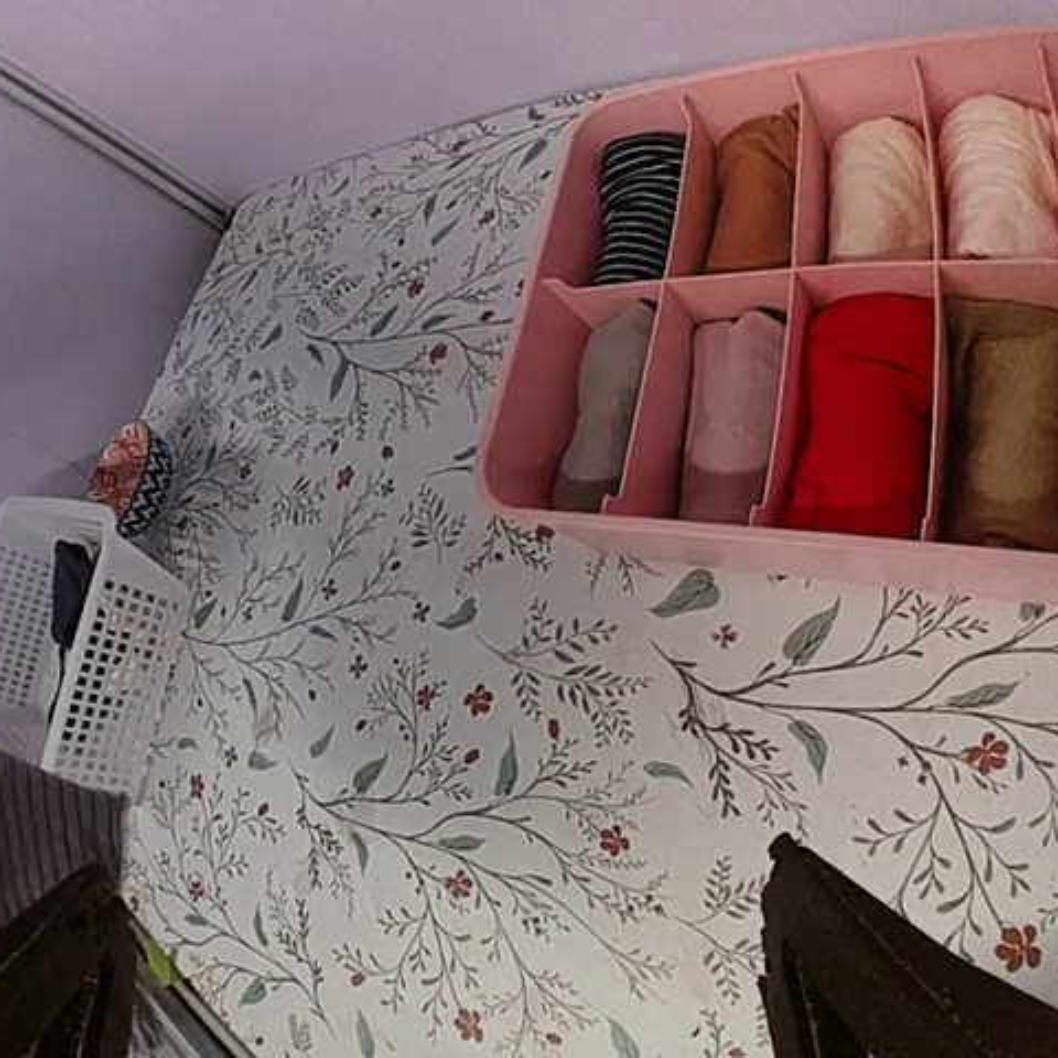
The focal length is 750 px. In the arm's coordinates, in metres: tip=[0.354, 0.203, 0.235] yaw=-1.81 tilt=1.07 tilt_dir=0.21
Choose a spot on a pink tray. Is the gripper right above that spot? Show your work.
Pink tray: pixel (851, 89)
Spot straight below the gripper: (807, 855)
Gap right in the image ≈ 0.126 m
Gap up in the image ≈ 0.302 m
Image right, in the arm's axes = (cos(yaw), sin(yaw)) = (cos(-1.81), sin(-1.81)) = (-0.237, -0.972)
Image up, in the arm's axes = (-sin(yaw), cos(yaw)) = (0.972, -0.237)
Move = gap right × image right + gap up × image up = 0.126 × (-0.237, -0.972) + 0.302 × (0.972, -0.237) = (0.264, -0.194) m
New position = tip + move = (0.354, 0.203) + (0.264, -0.194) = (0.618, 0.009) m
Length of the move = √(0.264² + (-0.194)²) = 0.328 m
Lined up (within 0.02 m)? 0.328 ≥ 0.02, so no
